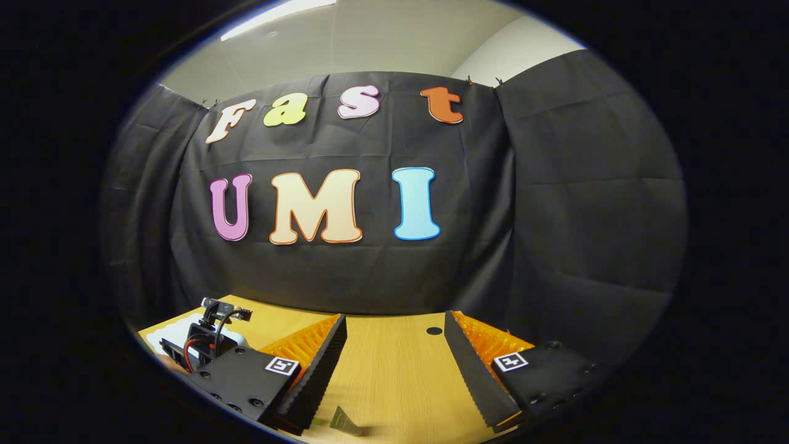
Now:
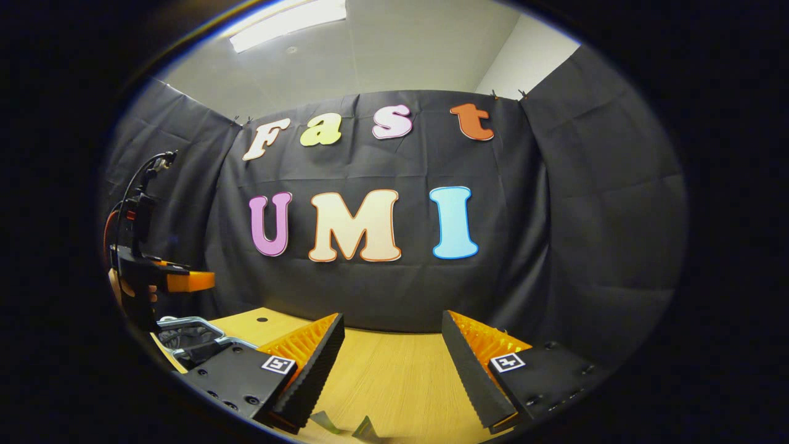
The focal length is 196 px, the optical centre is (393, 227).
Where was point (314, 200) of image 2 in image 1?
[274, 180]
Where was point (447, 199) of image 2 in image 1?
[410, 180]
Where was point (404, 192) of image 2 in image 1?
[366, 171]
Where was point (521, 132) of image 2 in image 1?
[492, 117]
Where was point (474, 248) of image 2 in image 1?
[436, 229]
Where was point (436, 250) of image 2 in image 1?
[398, 231]
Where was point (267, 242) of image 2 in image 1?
[229, 226]
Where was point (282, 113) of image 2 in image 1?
[249, 94]
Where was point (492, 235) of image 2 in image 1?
[455, 217]
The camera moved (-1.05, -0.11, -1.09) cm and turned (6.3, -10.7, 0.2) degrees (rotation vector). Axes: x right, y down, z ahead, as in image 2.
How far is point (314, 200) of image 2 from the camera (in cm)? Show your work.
Match in image 1: (274, 180)
Lens distortion: too large to triangulate
Estimated depth ≈ 72.0 cm
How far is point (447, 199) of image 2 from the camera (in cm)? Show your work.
Match in image 1: (410, 180)
Lens distortion: small
Corrected for the turn = (410, 180) rotated by (-6.3, 10.7, -0.2) degrees = (447, 201)
Parallax in y = 201 - 199 = 2 px, too small to triangulate
Estimated depth ≈ 71.2 cm
